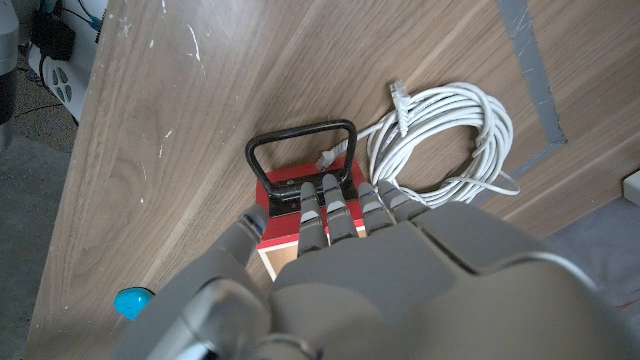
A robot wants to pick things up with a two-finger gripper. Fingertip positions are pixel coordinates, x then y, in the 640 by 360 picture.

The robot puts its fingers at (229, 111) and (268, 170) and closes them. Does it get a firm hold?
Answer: Yes

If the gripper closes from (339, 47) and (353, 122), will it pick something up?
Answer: No

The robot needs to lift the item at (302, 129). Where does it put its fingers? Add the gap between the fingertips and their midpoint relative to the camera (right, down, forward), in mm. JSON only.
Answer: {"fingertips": [[271, 90], [298, 149]], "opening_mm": 61, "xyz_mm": [-27, -55, 211]}

